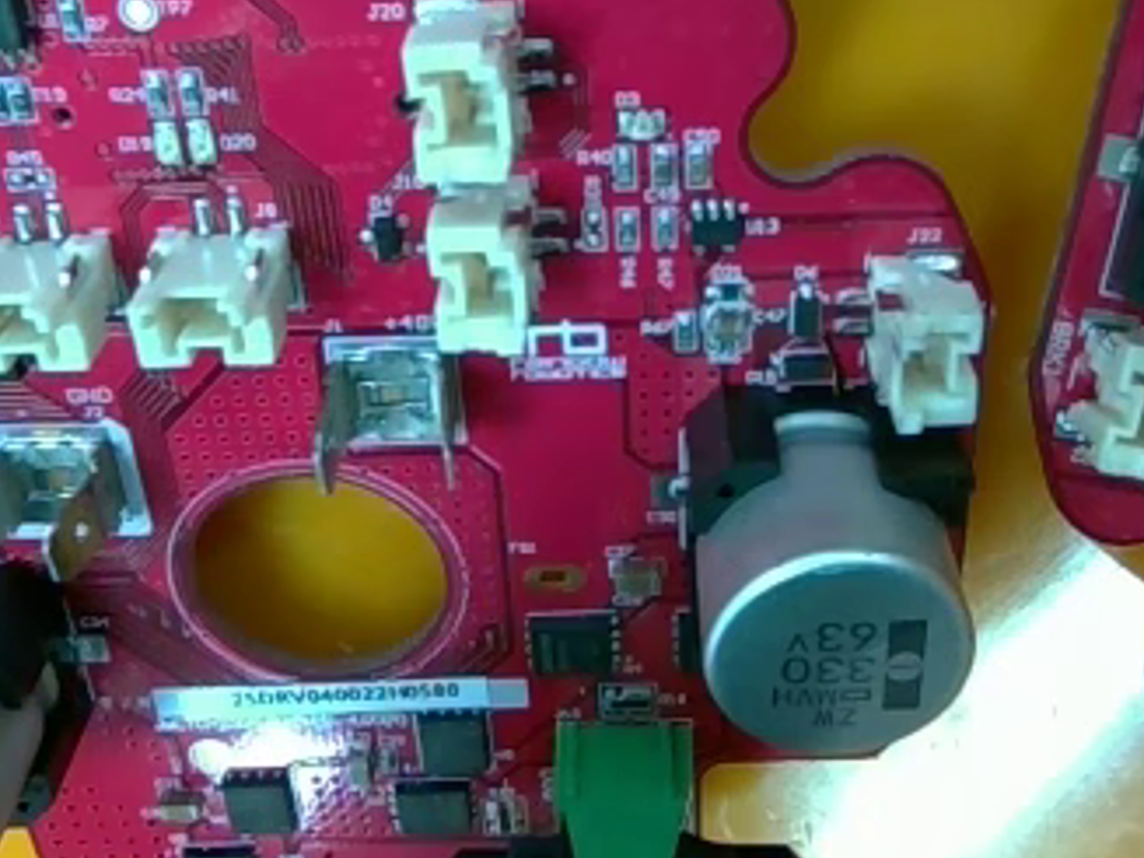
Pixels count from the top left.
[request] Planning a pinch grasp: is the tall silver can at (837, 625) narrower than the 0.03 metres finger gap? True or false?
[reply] True
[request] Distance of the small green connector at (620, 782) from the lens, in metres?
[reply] 0.095 metres
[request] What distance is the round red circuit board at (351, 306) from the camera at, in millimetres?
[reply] 87 millimetres
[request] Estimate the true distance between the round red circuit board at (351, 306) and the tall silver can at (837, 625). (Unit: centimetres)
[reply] 3.5 centimetres
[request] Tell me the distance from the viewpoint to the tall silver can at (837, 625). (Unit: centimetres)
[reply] 7.8 centimetres
